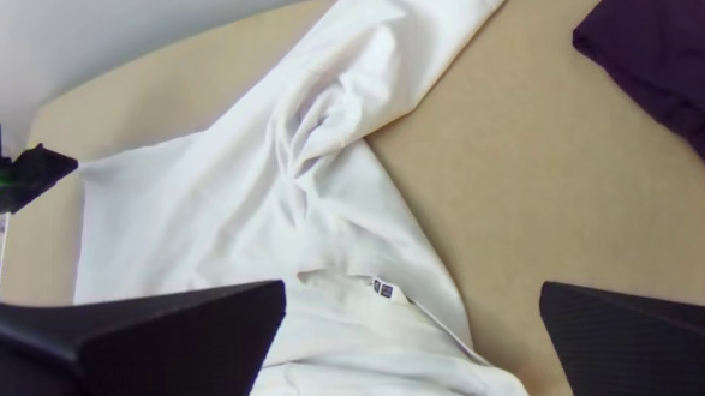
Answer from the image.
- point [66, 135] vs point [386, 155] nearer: Point [386, 155]
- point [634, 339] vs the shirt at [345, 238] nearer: Point [634, 339]
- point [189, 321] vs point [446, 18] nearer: Point [189, 321]
